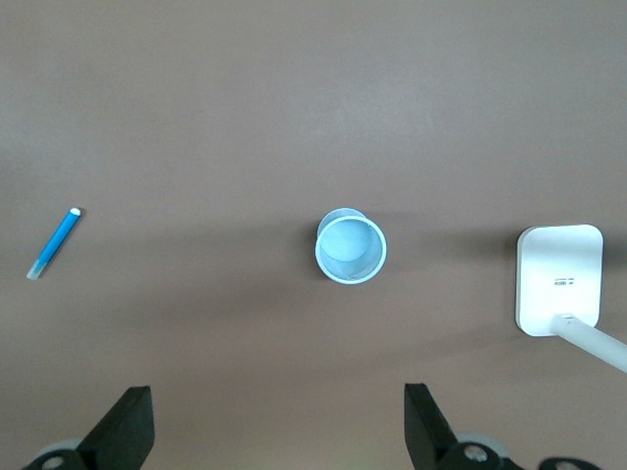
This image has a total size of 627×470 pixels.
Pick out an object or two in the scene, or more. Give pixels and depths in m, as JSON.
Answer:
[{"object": "blue cup", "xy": [351, 247], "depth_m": 0.635}]

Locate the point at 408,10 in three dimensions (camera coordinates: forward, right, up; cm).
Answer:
(59.0, 13.1, 31.0)

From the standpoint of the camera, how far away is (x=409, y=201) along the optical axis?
24.88 inches

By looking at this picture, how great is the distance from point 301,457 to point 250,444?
0.087m

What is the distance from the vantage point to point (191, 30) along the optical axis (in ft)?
1.954

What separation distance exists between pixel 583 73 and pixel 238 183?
51.3cm

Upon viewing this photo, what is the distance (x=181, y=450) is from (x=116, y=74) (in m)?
0.599

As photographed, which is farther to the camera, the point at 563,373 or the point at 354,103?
the point at 563,373

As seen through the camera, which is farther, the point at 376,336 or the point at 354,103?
the point at 376,336

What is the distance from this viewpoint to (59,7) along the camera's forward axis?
0.591 m

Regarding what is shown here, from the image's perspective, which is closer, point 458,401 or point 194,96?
point 194,96

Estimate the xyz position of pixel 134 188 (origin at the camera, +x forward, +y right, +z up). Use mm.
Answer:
(631, -266, 69)

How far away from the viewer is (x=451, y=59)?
59.9cm

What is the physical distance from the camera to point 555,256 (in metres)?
0.627

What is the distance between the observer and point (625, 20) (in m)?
0.590

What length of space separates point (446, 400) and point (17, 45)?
834 millimetres

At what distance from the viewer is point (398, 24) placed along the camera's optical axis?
0.593m

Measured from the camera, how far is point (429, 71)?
0.602m
